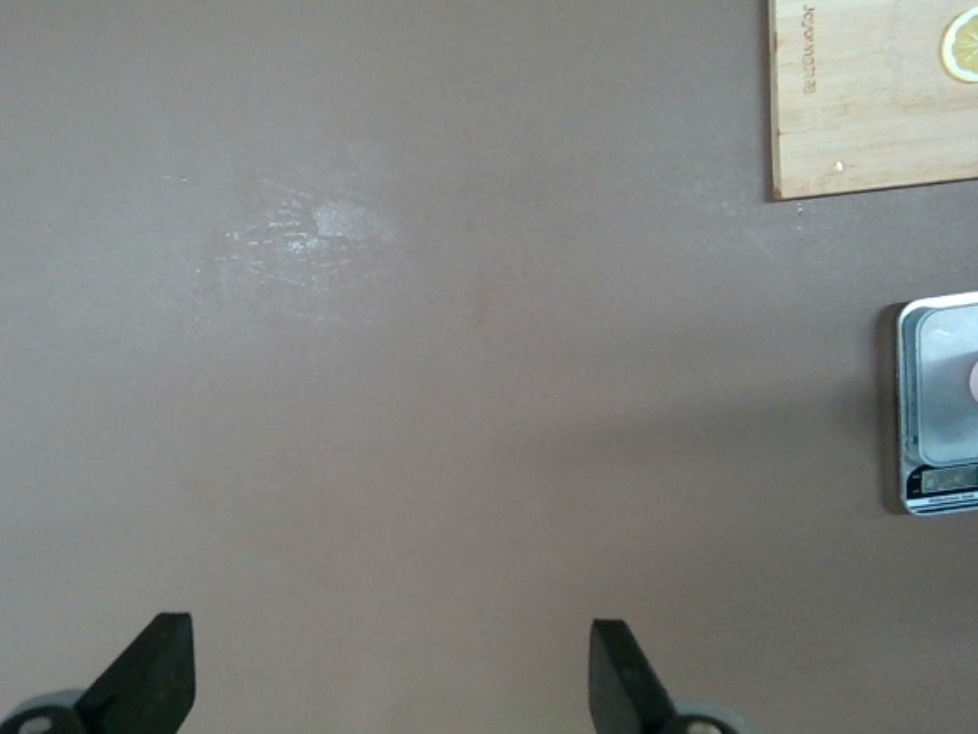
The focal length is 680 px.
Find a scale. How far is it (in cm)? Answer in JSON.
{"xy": [935, 385], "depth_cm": 59.0}
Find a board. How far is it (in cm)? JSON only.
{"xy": [867, 82], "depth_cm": 57.1}
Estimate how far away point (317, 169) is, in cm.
60.4
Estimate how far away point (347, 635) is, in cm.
68.2
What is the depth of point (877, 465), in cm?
64.1
